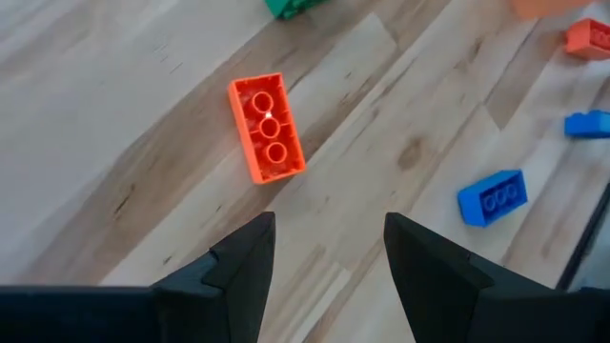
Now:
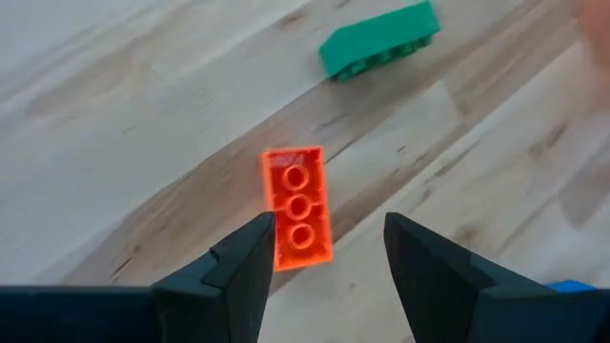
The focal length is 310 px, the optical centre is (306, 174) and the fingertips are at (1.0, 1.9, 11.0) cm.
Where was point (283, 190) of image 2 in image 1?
[253, 114]
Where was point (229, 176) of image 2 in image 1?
[203, 113]
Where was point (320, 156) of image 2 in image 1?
[281, 82]
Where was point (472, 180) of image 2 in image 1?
[412, 97]
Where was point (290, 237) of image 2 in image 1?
[266, 154]
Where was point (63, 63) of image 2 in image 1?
[22, 24]
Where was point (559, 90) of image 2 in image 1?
[472, 12]
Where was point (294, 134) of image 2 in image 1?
[255, 70]
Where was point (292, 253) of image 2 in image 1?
[270, 168]
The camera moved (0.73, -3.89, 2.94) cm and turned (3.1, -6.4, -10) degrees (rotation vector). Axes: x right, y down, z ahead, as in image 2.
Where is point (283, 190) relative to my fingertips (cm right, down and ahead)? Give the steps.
Same point in image 1: (253, 114)
Lens distortion: small
Without the rotation = (253, 114) rotated by (-3.1, 6.4, 10) degrees = (298, 127)
Shift in y = 127 − 190 = -63 px
Pixels from centre = 127 − 174 = -47 px
Depth = (focal length × move down − pixels from centre × move ahead) / shift = (310 × (-3.89) − (-47) × 2.94) / (-63) = (-1205.9 − (-138.18)) / (-63) = -1067.72 / (-63) = 16.9 cm
Right of the camera = (x − centre x) × depth / focal length = (283 − 306) × 16.9 / 310 = -1.3 cm
Down from the camera = (y − centre y) × depth / focal length = (190 − 174) × 16.9 / 310 = 0.9 cm
From the fingertips = (right, down, depth) − fingertips = (-1.3, 0.9, 16.9) − (1.0, 1.9, 11.0) = (-2.3, -1.0, 5.9) cm
Would the fingertips close on that exact spot? no
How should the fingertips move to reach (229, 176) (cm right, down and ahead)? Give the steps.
Same point in image 1: (203, 113)
Lens distortion: small
Without the rotation = (203, 113) rotated by (-3.1, 6.4, 10) degrees = (251, 118)
Shift in y = 118 − 176 = -58 px
Pixels from centre = 118 − 174 = -56 px
Depth = (focal length × move down − pixels from centre × move ahead) / shift = (310 × (-3.89) − (-56) × 2.94) / (-58) = (-1205.9 − (-164.64)) / (-58) = -1041.26 / (-58) = 18.0 cm
Right of the camera = (x − centre x) × depth / focal length = (229 − 306) × 18.0 / 310 = -4.5 cm
Down from the camera = (y − centre y) × depth / focal length = (176 − 174) × 18.0 / 310 = 0.1 cm
From the fingertips = (right, down, depth) − fingertips = (-4.5, 0.1, 18.0) − (1.0, 1.9, 11.0) = (-5.5, -1.8, 7.0) cm
Would the fingertips close on that exact spot? no
